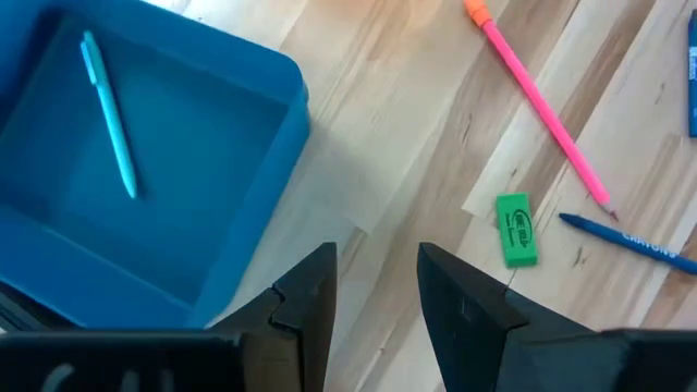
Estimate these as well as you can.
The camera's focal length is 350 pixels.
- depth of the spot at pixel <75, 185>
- Around 0.273 meters.
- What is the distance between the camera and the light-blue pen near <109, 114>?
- The depth is 0.268 meters.
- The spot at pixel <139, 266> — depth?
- Estimated at 0.261 meters.
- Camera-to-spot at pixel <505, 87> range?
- Estimated at 0.246 meters.
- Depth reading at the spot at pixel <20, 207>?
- It's roughly 0.277 meters from the lens.
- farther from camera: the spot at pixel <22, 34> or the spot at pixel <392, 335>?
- The spot at pixel <22, 34> lies farther out.
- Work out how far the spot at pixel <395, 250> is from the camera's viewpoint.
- Around 0.241 meters.
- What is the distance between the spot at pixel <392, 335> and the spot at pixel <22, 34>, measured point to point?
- Straight line: 0.361 meters.
